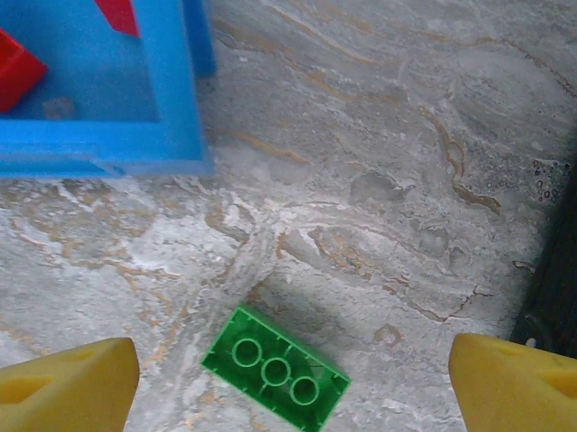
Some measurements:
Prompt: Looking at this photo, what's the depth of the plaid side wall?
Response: I don't see any plaid side wall in this image.

Prompt: What's the range from the camera to the blue plastic tray at (88,149)?
Response: 0.130 meters

